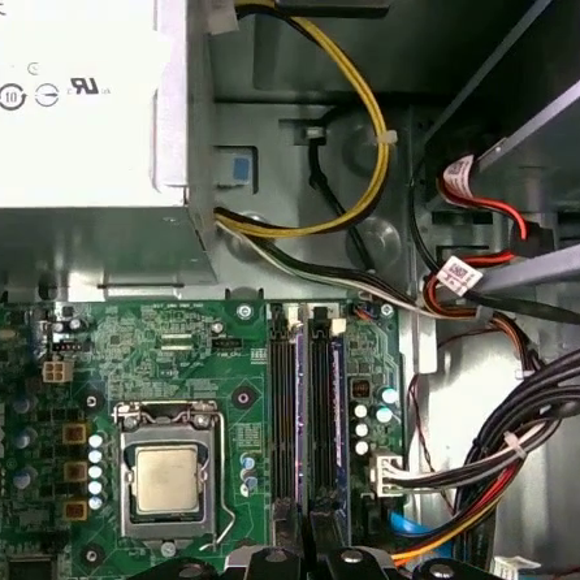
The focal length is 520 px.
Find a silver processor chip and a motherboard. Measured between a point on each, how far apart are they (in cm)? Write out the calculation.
Silver processor chip: at (165, 487), depth ≈ 24.9 cm
Motherboard: at (108, 441), depth ≈ 25.3 cm
Difference in the image plane ≈ 3.6 cm
Depth difference = 25.3 − 24.9 = 0.4 cm
Distance = √(difference in the image plane² + depth difference²) = √(3.6² + 0.4²) = 3.6 cm
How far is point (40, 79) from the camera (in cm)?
12.1
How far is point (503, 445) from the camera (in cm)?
21.5
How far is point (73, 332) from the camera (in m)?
0.256
